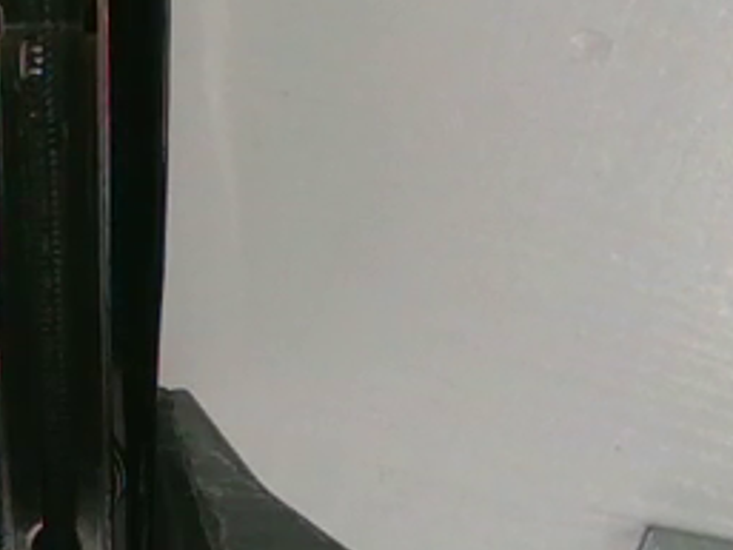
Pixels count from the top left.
Prompt: For the point at [403, 460] and the point at [78, 477], how much farther from the camera is the first?
1. 3.9 cm 2. 2.3 cm
Response: 1. 3.9 cm

Prompt: Please identify which of the point at [597, 423] and the point at [12, 246] is nearest the camera.
1. the point at [597, 423] 2. the point at [12, 246]
Response: 2. the point at [12, 246]

Prompt: Would the point at [215, 135] be more than 6 cm from the camera in this shot?
1. No 2. Yes
Response: 2. Yes

Prompt: Does the gap between the lens and the point at [506, 98] exceed 30 cm?
1. No 2. Yes
Response: 1. No

Prompt: Give me the depth of the point at [286, 417].
1. 1.5 cm 2. 7.3 cm 3. 3.4 cm 4. 15.9 cm
Response: 4. 15.9 cm

Prompt: What distance is there between the point at [12, 246] and the point at [286, 417]?
1. 7.8 cm 2. 5.4 cm
Response: 2. 5.4 cm

